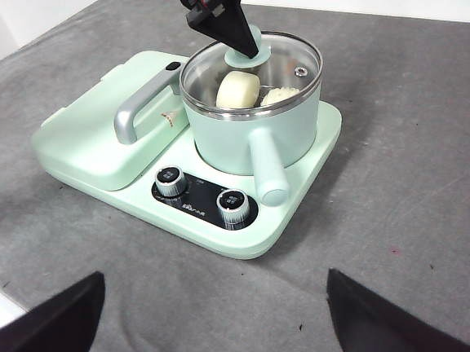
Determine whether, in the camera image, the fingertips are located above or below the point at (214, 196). The fingertips appear below the point at (214, 196) in the camera image.
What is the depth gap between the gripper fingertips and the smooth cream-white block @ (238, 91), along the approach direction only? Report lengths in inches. 13.1in along the approach axis.
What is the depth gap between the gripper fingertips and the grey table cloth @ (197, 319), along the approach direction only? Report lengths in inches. 7.9in along the approach axis.
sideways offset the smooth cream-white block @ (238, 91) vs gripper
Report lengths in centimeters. Estimate: 2.7cm right.
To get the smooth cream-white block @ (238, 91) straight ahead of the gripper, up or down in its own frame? Go up.
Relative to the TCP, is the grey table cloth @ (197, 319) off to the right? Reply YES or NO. NO
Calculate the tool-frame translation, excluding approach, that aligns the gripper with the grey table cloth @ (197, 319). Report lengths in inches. You'd move 0.8in left and 7.3in down.
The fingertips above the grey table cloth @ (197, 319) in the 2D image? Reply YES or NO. YES.
